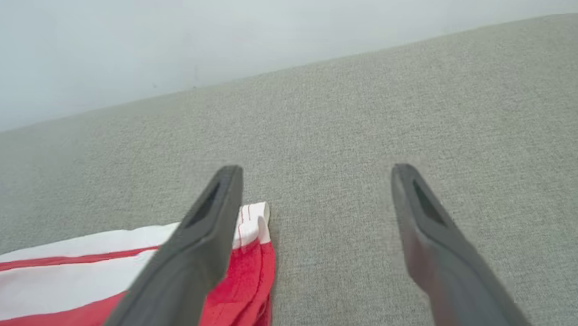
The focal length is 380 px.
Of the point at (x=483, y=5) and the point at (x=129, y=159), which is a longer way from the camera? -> The point at (x=483, y=5).
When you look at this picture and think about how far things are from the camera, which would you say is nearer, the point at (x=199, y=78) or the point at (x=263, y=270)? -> The point at (x=263, y=270).
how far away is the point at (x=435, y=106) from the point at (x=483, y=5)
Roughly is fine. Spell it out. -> Thirty-one centimetres.
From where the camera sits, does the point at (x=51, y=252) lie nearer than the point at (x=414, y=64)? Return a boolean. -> True
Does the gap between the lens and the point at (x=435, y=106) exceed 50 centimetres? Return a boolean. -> False
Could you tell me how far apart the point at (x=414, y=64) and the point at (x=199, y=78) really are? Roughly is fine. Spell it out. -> Thirty-seven centimetres.
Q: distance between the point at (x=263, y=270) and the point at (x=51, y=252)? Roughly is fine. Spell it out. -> Seventeen centimetres.
